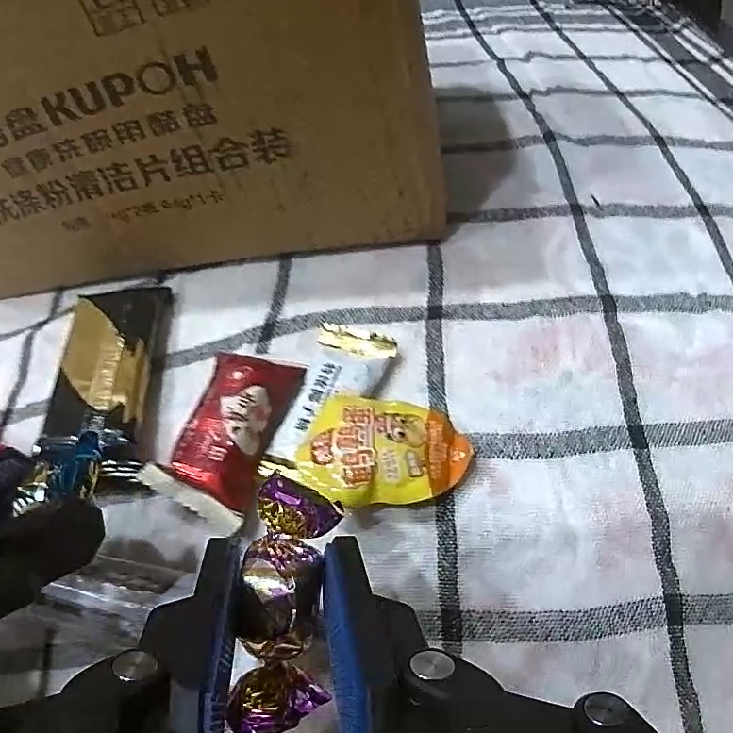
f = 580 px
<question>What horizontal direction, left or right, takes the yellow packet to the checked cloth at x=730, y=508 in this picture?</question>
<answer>right</answer>
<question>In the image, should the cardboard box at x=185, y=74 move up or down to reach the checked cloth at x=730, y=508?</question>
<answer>down</answer>
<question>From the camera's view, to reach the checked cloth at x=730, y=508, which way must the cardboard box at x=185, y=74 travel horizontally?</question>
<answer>right</answer>
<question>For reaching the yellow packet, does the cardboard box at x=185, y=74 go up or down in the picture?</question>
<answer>down</answer>
